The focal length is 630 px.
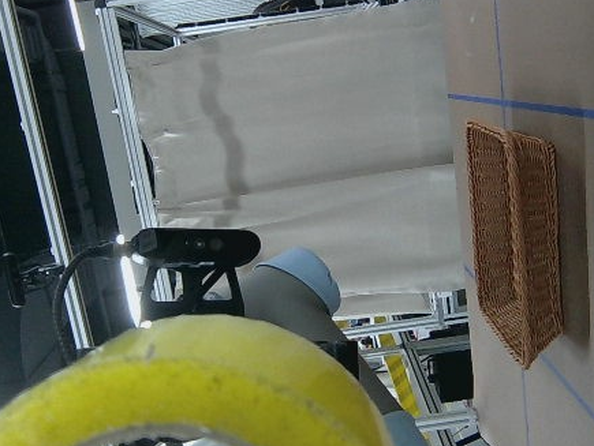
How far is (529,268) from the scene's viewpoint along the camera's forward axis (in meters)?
0.833

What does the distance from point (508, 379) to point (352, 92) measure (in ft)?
3.403

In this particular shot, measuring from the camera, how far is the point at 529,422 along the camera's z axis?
1086 millimetres

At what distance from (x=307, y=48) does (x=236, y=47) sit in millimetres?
219

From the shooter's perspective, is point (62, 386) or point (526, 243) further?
point (526, 243)

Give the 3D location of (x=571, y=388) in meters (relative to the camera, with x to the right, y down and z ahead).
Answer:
(0.384, 0.231, 0.865)

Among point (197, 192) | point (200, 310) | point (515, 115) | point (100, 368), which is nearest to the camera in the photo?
point (100, 368)

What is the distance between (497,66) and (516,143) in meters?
0.251

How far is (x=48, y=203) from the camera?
1426 millimetres

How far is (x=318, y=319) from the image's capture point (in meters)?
0.553

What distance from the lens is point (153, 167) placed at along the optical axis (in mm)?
2029

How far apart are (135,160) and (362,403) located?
6.401 ft

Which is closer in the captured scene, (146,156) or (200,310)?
(200,310)

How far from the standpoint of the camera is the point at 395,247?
6.539ft

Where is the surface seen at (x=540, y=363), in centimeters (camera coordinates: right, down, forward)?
(38.4, 22.2, 98.0)

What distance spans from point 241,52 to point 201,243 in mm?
1593

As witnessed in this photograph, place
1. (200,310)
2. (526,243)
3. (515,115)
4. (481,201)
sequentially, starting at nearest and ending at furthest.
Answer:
1. (200,310)
2. (526,243)
3. (515,115)
4. (481,201)

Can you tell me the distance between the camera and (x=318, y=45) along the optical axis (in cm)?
190.1

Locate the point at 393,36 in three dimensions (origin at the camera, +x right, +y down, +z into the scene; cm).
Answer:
(29.0, -55.9, 186.8)

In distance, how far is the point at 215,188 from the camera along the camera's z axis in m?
2.021

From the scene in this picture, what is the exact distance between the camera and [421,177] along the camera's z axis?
6.347ft

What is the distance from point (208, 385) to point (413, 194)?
1879 mm
